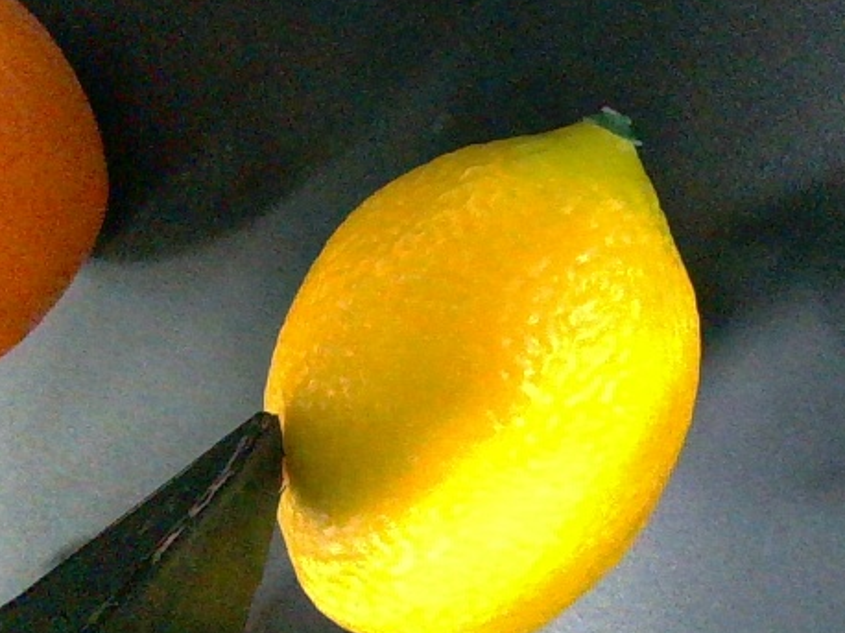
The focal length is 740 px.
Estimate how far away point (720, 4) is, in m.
0.128
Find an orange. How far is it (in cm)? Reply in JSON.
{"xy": [0, 159], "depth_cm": 13.0}
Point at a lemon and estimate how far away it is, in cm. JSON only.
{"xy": [489, 381], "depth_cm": 8.7}
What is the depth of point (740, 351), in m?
0.138
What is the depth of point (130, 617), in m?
0.067
